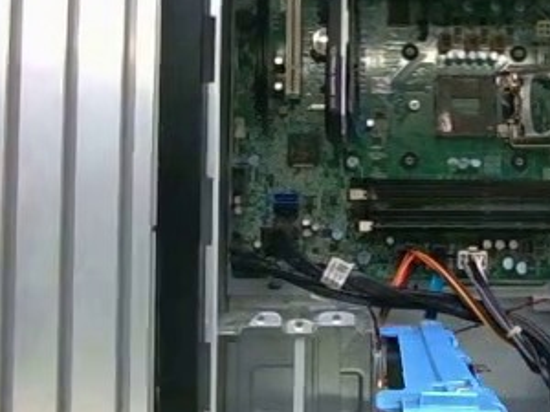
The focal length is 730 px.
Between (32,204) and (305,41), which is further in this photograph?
(32,204)

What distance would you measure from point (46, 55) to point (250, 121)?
15.6cm

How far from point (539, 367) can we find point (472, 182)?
0.436 ft

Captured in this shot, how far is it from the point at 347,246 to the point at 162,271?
17.4 centimetres

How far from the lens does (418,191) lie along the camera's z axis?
1.564ft

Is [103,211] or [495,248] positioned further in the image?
[103,211]

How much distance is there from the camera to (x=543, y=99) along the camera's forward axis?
1.554 ft

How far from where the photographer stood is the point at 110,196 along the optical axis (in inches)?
20.76

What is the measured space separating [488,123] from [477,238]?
79mm

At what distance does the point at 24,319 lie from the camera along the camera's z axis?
52.9 cm

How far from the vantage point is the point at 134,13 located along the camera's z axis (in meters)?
0.54

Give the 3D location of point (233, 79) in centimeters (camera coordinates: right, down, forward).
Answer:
(-2.6, -8.5, 50.1)

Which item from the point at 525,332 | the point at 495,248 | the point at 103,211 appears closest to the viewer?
the point at 525,332

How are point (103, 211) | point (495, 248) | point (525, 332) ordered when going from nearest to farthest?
point (525, 332) → point (495, 248) → point (103, 211)

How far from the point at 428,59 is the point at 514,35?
0.06 meters

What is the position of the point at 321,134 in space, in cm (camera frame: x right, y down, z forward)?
(3.3, -4.8, 49.2)

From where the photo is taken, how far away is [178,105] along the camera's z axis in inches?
13.54

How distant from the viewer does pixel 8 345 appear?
52.9 cm

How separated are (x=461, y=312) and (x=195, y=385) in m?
0.17

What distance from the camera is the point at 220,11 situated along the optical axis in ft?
1.16

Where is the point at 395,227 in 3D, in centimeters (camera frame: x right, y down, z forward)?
(8.0, 1.5, 47.5)

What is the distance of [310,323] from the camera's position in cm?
34.6

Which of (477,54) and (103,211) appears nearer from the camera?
(477,54)
